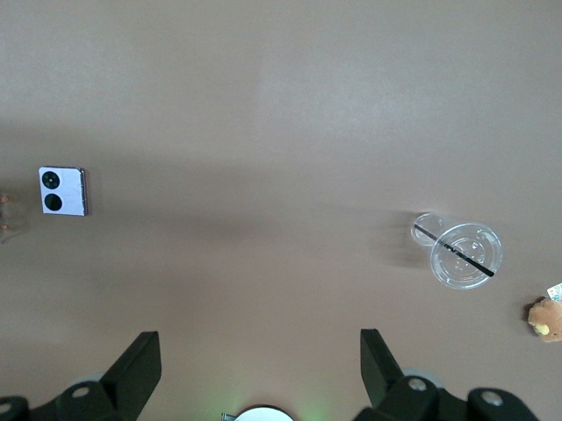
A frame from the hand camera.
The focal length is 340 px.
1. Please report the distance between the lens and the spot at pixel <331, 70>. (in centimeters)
54.7 cm
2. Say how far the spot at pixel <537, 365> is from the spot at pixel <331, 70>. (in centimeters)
68.2 cm
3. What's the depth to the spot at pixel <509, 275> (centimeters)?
61.6 cm
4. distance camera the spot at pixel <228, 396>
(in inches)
27.5 in
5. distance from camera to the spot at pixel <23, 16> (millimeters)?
544 mm
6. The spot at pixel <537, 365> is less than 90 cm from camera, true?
Yep
